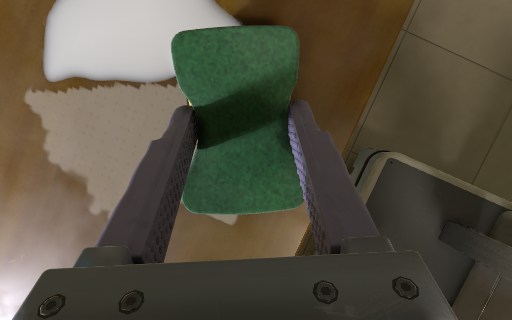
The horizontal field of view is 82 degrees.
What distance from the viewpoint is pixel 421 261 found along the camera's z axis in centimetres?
6.1

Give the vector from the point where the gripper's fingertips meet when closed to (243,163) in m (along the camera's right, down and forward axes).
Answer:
(0.001, 0.026, -0.014)

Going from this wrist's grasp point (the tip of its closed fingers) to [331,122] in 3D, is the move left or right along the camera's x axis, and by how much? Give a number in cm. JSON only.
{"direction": "right", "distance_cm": 5.4}

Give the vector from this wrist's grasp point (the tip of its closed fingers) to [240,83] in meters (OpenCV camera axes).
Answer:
(0.000, -0.014, -0.017)

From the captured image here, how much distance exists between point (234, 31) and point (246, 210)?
9.1 centimetres

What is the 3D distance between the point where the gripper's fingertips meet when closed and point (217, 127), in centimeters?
2.1

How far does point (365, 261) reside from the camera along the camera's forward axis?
6.2cm

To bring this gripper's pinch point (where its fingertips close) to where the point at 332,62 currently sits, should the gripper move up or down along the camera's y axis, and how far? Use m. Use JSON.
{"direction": "up", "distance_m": 0.035}

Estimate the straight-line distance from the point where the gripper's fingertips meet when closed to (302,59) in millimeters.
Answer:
53

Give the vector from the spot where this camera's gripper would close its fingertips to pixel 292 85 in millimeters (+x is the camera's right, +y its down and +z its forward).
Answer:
(26, -14, -15)

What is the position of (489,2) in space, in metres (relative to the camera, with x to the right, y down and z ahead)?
(0.706, -0.476, 0.896)

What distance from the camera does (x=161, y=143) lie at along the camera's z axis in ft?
0.414

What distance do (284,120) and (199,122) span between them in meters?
0.044

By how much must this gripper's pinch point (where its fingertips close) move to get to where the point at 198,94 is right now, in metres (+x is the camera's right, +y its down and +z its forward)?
(-0.021, -0.009, -0.016)

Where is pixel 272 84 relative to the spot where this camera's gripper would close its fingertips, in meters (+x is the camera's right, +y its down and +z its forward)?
(0.016, -0.014, -0.017)

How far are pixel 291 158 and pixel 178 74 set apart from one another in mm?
71

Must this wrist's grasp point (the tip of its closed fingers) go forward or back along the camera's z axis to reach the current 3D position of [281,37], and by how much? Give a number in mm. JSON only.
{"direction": "back", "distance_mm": 18}

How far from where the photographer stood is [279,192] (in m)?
0.154

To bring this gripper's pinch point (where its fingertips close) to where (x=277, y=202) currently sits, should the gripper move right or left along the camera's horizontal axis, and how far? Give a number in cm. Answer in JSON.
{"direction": "right", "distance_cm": 1.9}

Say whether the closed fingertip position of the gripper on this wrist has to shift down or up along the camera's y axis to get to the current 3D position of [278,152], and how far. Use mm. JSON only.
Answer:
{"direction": "down", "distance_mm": 21}
